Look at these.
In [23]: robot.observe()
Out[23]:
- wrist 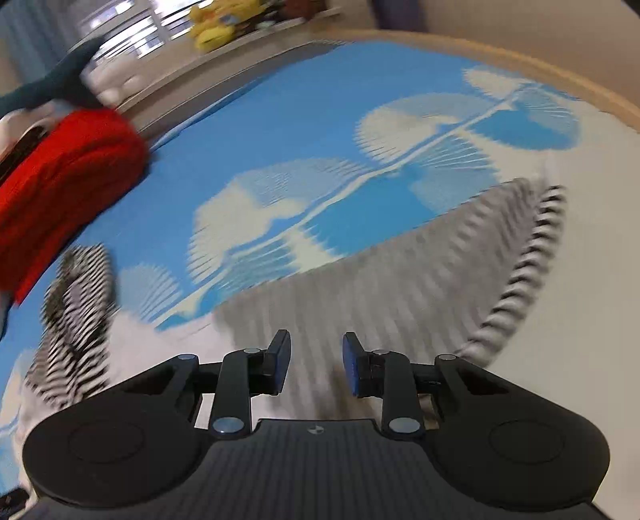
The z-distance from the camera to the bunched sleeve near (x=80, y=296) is 15.0 inches.
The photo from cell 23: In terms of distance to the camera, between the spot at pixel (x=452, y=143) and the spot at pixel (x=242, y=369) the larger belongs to the spot at pixel (x=452, y=143).
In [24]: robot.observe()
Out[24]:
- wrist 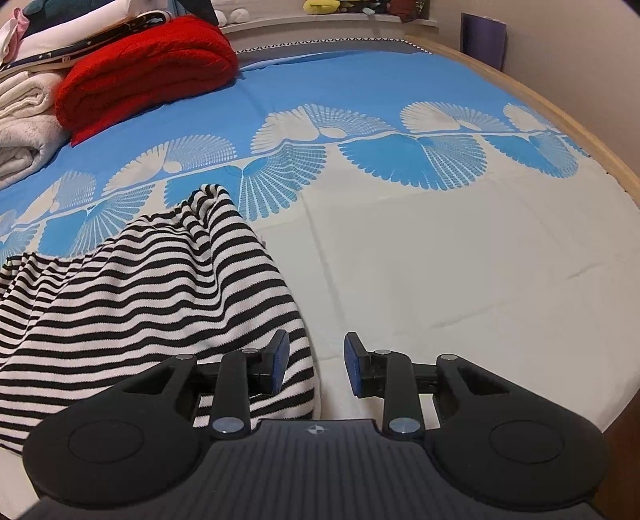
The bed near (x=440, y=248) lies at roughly 12.5 inches from the camera.
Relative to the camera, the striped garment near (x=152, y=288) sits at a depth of 9.3 inches.
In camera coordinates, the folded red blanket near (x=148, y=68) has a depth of 22.7 inches.
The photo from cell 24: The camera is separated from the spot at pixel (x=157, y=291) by 9.2 inches.
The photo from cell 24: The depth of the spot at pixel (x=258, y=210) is 14.7 inches.
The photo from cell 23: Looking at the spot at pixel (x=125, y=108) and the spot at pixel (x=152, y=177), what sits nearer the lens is the spot at pixel (x=152, y=177).
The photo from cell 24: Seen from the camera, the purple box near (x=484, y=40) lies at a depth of 33.5 inches.
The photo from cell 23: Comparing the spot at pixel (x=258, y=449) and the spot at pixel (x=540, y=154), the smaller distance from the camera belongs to the spot at pixel (x=258, y=449).
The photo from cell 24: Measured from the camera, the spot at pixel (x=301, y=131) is 19.7 inches away.
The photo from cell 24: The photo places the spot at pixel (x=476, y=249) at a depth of 12.4 inches.
